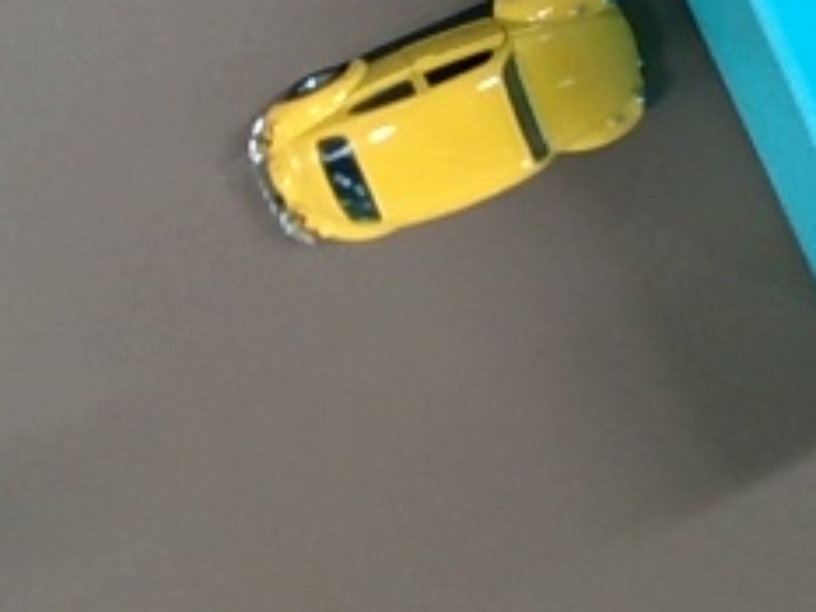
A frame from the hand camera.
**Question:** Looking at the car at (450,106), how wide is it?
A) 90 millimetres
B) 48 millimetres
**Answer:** B)

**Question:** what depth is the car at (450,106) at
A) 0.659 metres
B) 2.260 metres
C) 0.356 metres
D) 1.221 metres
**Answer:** C)

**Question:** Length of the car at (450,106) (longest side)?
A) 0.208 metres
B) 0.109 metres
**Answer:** B)

